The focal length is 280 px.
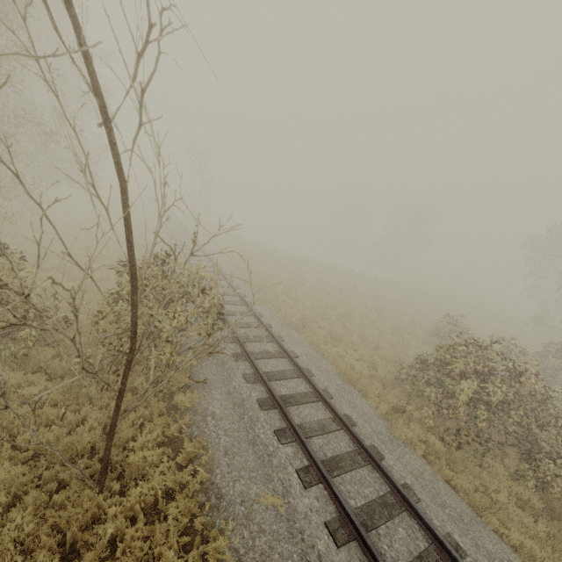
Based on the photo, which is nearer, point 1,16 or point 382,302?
point 1,16

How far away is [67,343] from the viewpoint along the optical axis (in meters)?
8.14

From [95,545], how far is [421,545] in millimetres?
5702

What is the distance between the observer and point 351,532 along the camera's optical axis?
5070 mm

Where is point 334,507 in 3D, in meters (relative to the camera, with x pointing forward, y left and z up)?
(5.46, -1.03, -4.41)

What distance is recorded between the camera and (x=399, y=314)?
66.3ft

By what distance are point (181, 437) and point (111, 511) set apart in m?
1.85

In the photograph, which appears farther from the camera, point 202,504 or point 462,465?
point 462,465

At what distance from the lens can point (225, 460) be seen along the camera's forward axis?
589cm

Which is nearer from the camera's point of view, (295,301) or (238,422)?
(238,422)

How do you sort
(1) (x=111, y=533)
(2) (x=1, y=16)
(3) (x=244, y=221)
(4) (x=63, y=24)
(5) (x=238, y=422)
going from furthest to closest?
(3) (x=244, y=221) → (4) (x=63, y=24) → (2) (x=1, y=16) → (5) (x=238, y=422) → (1) (x=111, y=533)

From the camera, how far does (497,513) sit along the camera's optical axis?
6941 mm

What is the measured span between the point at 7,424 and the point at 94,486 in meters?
2.34

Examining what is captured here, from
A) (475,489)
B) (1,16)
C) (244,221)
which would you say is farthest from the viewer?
(244,221)

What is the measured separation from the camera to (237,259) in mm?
20375

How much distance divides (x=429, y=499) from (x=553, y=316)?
99.7ft

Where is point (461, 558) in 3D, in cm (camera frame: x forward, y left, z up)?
(504, -324, -499)

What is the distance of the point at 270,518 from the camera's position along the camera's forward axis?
5094 mm

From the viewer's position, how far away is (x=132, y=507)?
16.2ft

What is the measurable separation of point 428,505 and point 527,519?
315cm

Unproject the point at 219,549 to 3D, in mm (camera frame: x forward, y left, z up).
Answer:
(4578, 1009, -4371)
